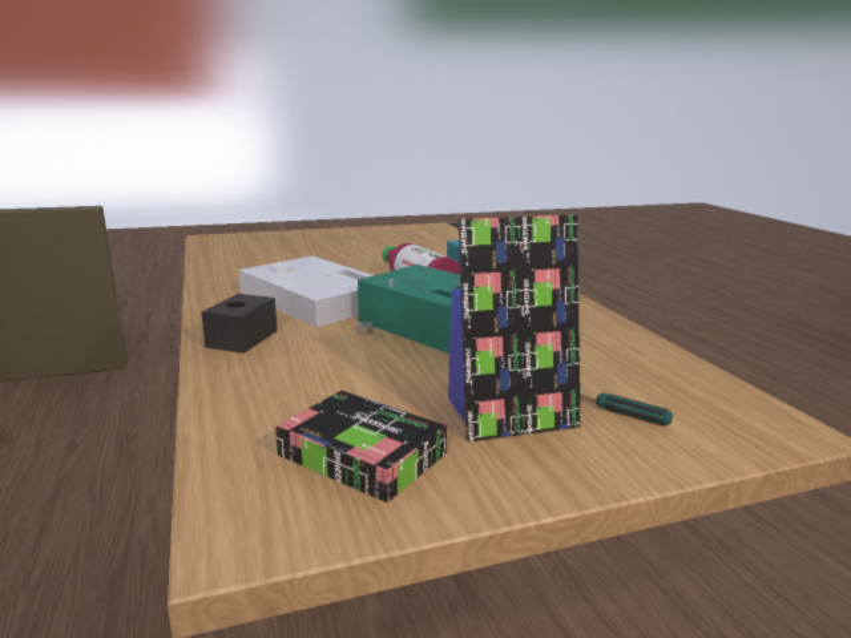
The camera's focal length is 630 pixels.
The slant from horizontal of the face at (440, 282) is 0°.
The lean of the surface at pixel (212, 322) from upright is 0°.
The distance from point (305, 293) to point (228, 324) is 132 millimeters.
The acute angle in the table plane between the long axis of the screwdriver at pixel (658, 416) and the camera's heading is 57°.
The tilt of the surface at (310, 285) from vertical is 90°.
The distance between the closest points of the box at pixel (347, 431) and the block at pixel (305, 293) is 241 millimeters.
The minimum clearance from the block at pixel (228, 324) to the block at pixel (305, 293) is 45 millimeters.
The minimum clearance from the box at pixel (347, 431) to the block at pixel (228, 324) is 194 millimeters.
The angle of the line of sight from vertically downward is 70°.
